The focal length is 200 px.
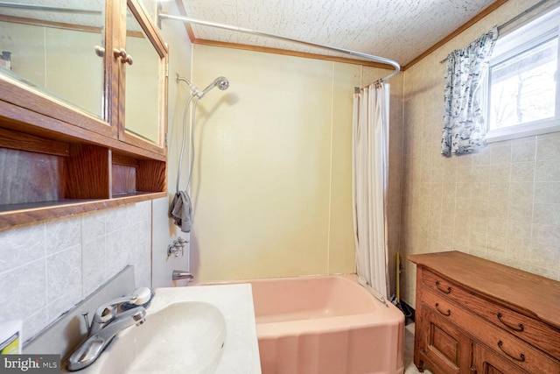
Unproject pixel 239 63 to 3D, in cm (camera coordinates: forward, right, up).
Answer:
(180, -36, 109)

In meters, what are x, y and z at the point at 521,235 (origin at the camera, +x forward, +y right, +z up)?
(1.16, 1.38, -0.27)

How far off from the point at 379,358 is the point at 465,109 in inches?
67.1

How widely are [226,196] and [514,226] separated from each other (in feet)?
6.42

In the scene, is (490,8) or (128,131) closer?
(128,131)

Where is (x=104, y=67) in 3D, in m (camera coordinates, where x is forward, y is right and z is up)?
(0.50, -0.43, 0.29)

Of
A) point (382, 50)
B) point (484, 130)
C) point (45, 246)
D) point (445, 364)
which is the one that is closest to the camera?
point (45, 246)

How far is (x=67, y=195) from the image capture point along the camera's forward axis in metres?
0.53

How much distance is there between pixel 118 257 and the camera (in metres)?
0.81

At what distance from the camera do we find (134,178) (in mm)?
850

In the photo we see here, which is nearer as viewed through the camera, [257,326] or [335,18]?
[257,326]

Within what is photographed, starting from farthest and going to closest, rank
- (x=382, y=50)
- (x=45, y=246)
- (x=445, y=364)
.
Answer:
1. (x=382, y=50)
2. (x=445, y=364)
3. (x=45, y=246)

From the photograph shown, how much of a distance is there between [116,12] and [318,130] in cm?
162

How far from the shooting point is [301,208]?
6.34ft

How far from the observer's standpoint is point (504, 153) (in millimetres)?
1255

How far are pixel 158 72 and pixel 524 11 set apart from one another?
1.96 meters

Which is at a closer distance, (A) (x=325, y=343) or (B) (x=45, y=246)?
(B) (x=45, y=246)

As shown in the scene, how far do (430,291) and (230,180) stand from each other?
5.34ft

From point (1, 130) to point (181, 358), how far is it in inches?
31.8

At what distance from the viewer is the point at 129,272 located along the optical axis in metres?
0.84

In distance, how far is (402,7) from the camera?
4.47 feet

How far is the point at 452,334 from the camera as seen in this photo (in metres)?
1.12

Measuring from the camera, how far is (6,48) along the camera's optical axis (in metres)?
0.35
